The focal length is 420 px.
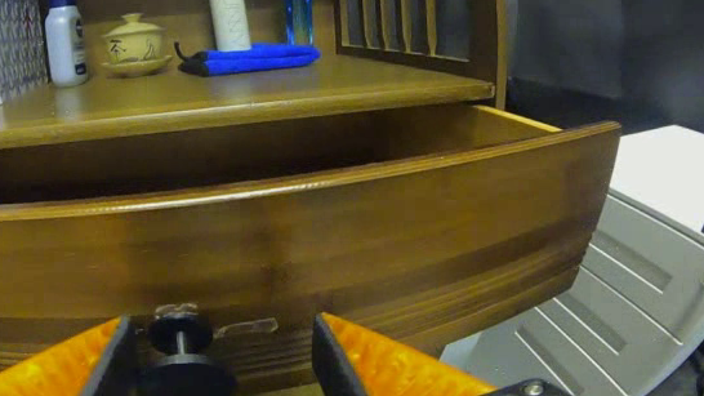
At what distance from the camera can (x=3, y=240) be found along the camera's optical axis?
112 mm

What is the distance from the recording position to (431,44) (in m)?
0.397

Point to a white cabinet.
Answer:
(654, 244)

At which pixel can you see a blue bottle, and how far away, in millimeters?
[297,4], 468 millimeters

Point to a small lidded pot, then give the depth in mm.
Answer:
(134, 45), 382 mm

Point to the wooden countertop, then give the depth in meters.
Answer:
(209, 108), 0.251 meters

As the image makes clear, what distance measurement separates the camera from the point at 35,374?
0.285 ft

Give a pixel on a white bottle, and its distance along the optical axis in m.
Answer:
(65,38), 0.335 m

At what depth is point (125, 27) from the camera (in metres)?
0.382

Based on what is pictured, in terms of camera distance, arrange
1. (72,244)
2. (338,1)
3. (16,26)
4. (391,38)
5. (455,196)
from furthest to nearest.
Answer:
(338,1) > (391,38) > (16,26) > (455,196) > (72,244)

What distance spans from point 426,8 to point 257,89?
205mm

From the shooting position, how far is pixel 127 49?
1.249ft

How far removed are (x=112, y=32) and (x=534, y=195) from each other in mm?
442

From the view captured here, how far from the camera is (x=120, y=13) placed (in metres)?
0.449

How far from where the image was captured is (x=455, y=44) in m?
0.391

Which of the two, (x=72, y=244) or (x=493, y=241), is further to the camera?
(x=493, y=241)

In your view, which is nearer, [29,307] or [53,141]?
[29,307]

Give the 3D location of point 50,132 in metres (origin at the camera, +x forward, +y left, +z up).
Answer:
(0.212, 0.186, 0.044)

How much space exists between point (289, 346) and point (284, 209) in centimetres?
8.1

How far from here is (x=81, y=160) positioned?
352mm

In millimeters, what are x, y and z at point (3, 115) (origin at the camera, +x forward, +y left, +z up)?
(240, 267, 68)

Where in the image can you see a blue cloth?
(250,59)

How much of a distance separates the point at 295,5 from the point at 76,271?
458mm
